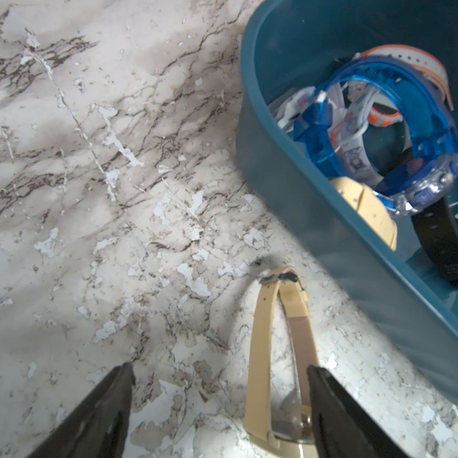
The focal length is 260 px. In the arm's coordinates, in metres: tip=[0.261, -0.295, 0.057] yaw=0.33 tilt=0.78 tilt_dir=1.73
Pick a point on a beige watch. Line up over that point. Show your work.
Beige watch: at (260, 356)
Spot straight below the gripper: (204, 360)
Gap right in the image ≈ 0.024 m
Gap up in the image ≈ 0.005 m
Image right, in the arm's axes = (cos(yaw), sin(yaw)) = (cos(0.33), sin(0.33)) = (0.946, 0.324)
Image up, in the arm's axes = (-sin(yaw), cos(yaw)) = (-0.324, 0.946)
Move = gap right × image right + gap up × image up = 0.024 × (0.946, 0.324) + 0.005 × (-0.324, 0.946) = (0.021, 0.013) m
Goal = tip + move = (0.261, -0.295) + (0.021, 0.013) = (0.282, -0.282) m
Distance to move = √(0.021² + 0.013²) = 0.025 m
Lined up before moving (within 0.02 m)? 0.025 ≥ 0.02, so no
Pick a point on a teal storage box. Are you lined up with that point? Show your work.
Teal storage box: at (344, 245)
Spot straight below the gripper: (204, 360)
Gap right in the image ≈ 0.054 m
Gap up in the image ≈ 0.048 m
Image right, in the arm's axes = (cos(yaw), sin(yaw)) = (cos(0.33), sin(0.33)) = (0.946, 0.324)
Image up, in the arm's axes = (-sin(yaw), cos(yaw)) = (-0.324, 0.946)
Move = gap right × image right + gap up × image up = 0.054 × (0.946, 0.324) + 0.048 × (-0.324, 0.946) = (0.036, 0.063) m
Goal = tip + move = (0.261, -0.295) + (0.036, 0.063) = (0.297, -0.232) m
Distance to move = √(0.036² + 0.063²) = 0.073 m
Lined up (within 0.02 m)? 0.073 ≥ 0.02, so no
